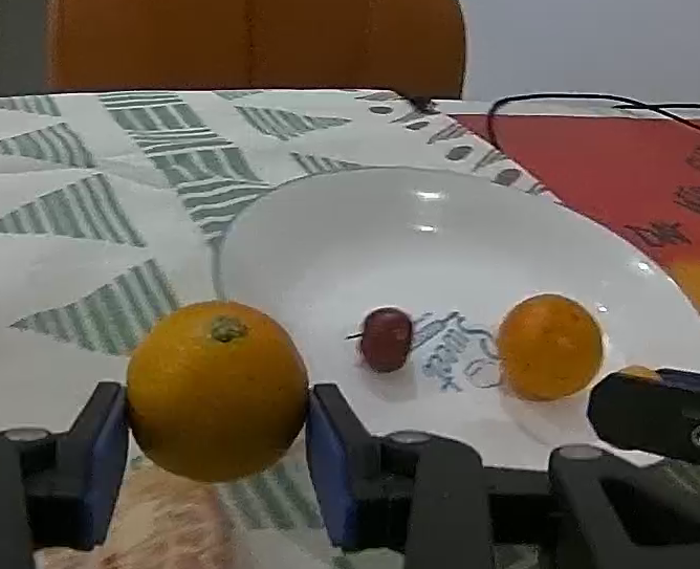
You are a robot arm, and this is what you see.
[request] I'd like the distance from the camera to pixel 511,377. (Unit: inches)
[reply] 11.8 inches
[request] Along the viewing direction, how far away is pixel 298,312? (Unit: inches)
[reply] 12.3 inches
[request] Pixel 444,535 or pixel 59,49, which one's closer?
[reply] pixel 444,535
[request] From where this photo was taken, how far away is pixel 199,565? (Unit: inches)
[reply] 7.7 inches
[request] For this image, determine the depth of pixel 263,209. (Unit: inches)
[reply] 12.9 inches
[request] In the actual world, pixel 511,377 is how far from pixel 59,49? (Unit: inches)
[reply] 19.8 inches
